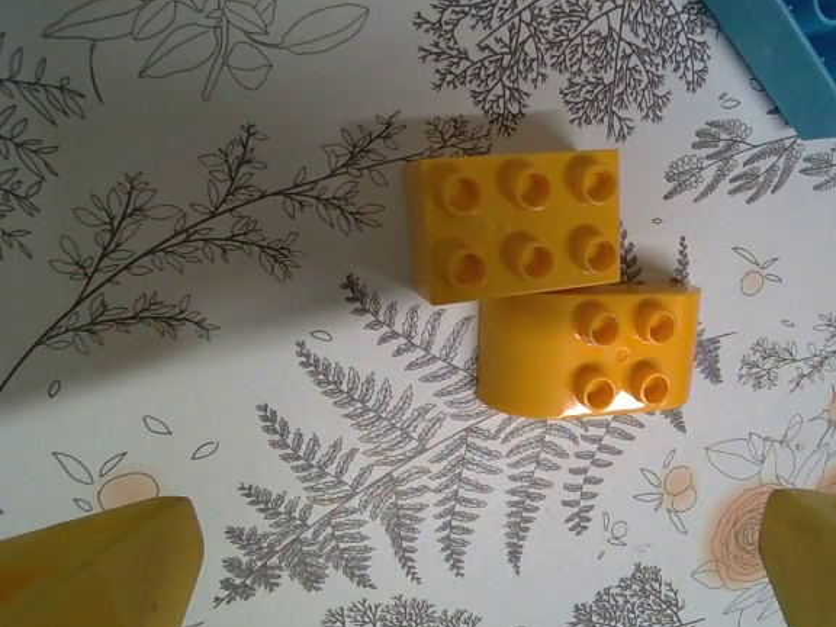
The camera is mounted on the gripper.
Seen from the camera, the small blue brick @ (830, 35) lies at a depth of 145 mm.
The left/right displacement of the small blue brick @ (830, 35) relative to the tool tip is 91 mm right.
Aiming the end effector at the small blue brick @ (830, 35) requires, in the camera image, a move up.
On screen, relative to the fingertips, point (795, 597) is lower.
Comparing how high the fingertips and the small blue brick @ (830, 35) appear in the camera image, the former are lower.
